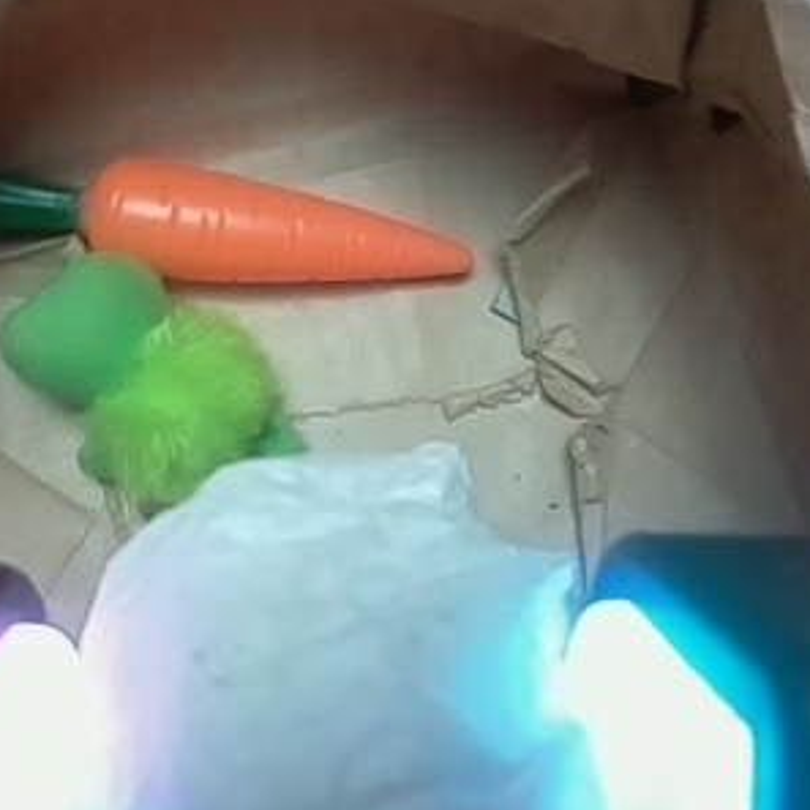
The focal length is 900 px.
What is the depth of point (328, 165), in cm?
26.2
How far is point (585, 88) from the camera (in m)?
0.26
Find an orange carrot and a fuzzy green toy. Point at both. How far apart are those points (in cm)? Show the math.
Orange carrot: at (268, 222), depth ≈ 24.7 cm
Fuzzy green toy: at (181, 405), depth ≈ 21.9 cm
Difference across the image ≈ 5.1 cm
Depth difference = 24.7 - 21.9 = 2.8 cm
Total distance = sqrt(difference across the image^2 + depth difference^2) = sqrt(5.1^2 + 2.8^2) = 5.8 cm
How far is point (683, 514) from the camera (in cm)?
22.8
